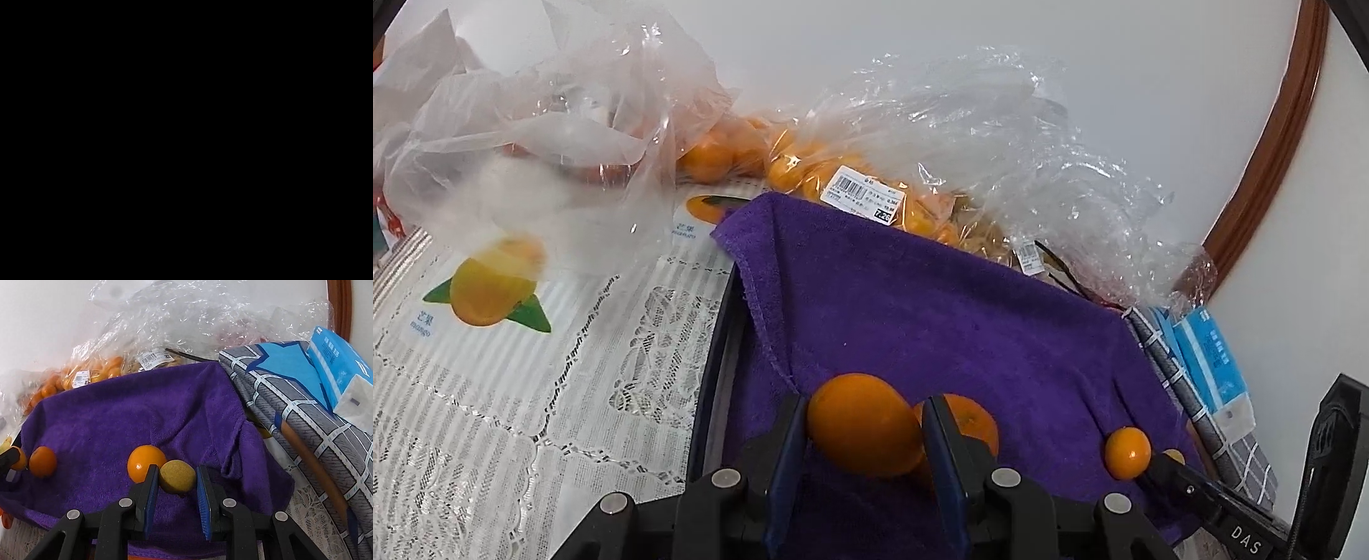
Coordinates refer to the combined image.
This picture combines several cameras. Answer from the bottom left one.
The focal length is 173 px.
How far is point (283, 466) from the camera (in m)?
0.135
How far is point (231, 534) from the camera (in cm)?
6.0
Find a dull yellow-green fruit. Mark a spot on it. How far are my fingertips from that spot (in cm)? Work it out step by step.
Where the fingertips would meet: at (178, 473), depth ≈ 12.9 cm
Dull yellow-green fruit: at (177, 477), depth ≈ 10.5 cm
Ahead = object depth - fingertip depth = 10.5 - 12.9 = -2.4 cm
Right of the fingertips ≈ -0.1 cm
Down from the fingertips ≈ -0.4 cm
Total distance = √(ahead² + right² + down²) = √((-2.4)² + (-0.1)² + (-0.4)²) = 2.4 cm
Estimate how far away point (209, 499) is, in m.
0.082
